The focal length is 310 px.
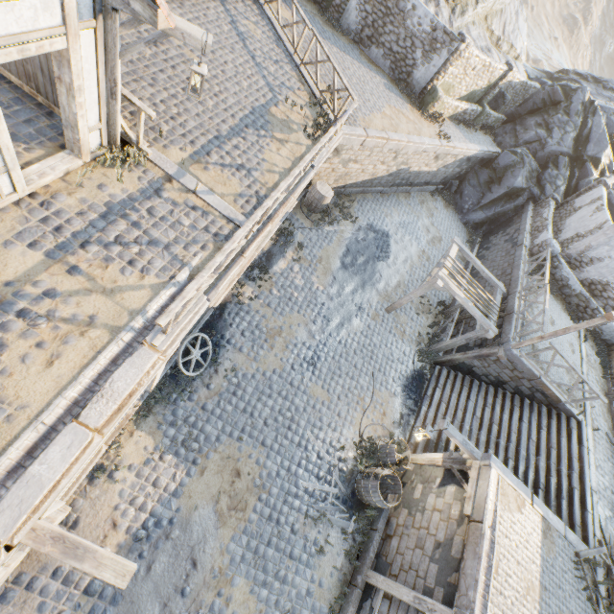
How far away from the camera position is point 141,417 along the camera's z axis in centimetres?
768

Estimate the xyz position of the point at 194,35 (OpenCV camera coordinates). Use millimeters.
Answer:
(-1806, -4342, 4918)

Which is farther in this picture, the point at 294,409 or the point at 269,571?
the point at 294,409

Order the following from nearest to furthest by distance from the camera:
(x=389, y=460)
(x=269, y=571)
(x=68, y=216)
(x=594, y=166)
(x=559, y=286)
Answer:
(x=68, y=216) → (x=269, y=571) → (x=389, y=460) → (x=559, y=286) → (x=594, y=166)

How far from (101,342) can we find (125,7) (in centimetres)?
511

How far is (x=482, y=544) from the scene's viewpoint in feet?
22.9

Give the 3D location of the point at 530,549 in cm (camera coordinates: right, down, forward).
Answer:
(561, 609, 772)

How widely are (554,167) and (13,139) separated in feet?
85.5

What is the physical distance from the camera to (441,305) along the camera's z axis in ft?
52.4

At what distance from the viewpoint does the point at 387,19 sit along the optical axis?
15.2m

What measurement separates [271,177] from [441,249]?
13.2m

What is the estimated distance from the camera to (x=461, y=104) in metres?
18.2

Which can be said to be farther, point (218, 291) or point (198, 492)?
point (198, 492)

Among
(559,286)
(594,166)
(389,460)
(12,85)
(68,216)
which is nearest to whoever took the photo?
(68,216)

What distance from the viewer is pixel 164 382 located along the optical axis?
8.20 meters

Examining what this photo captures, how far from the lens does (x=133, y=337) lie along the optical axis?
5.32m

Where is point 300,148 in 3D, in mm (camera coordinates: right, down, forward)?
(-204, -5188, 10031)

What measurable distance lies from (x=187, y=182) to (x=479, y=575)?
10839mm

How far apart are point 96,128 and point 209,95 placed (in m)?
4.24

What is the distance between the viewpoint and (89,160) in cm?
626

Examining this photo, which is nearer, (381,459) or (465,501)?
(465,501)

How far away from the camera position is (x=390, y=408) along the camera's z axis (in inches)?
456

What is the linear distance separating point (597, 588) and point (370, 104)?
18344 millimetres
